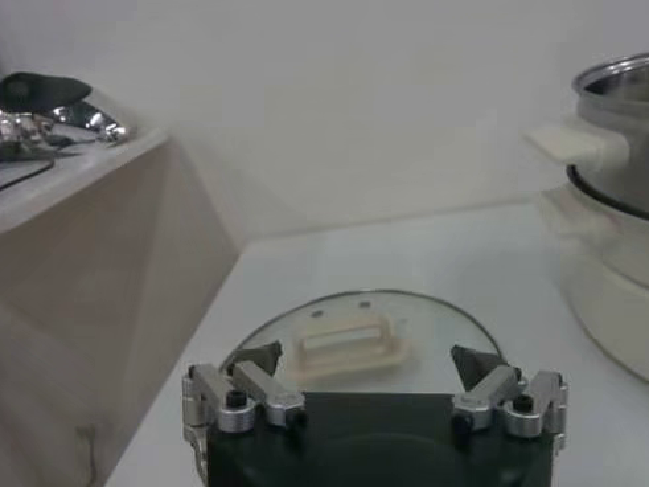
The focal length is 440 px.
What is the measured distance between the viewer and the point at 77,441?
107.1cm

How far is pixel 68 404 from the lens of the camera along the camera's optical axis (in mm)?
1011

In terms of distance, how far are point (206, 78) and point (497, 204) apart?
1.563 feet

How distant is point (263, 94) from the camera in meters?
0.64

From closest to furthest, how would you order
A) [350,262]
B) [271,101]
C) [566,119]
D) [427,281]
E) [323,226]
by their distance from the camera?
[566,119]
[427,281]
[350,262]
[271,101]
[323,226]

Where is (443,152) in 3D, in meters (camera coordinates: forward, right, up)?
(0.643, 0.179, 0.135)

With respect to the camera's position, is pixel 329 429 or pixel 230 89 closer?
pixel 329 429

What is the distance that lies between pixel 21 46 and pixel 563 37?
771mm

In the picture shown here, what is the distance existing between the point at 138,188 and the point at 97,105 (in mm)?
151

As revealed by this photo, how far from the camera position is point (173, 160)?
27.92 inches

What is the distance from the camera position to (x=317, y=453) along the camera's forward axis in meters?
0.13

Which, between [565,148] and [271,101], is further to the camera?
[271,101]

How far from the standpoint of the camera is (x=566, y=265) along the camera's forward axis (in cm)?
48.9

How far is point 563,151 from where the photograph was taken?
0.29 meters

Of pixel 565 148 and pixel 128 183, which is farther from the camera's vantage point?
pixel 128 183

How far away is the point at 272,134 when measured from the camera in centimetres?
66.8

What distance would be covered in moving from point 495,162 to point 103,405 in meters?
0.96

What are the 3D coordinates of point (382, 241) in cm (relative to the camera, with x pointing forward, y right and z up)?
(63.9, 8.7, 0.3)

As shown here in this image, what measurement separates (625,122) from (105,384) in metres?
1.04

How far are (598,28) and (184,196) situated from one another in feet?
2.14

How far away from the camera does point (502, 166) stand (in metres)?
0.64

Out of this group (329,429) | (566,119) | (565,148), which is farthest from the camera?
(566,119)

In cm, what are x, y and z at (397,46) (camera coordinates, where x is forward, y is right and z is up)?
(59.0, 10.0, 26.9)
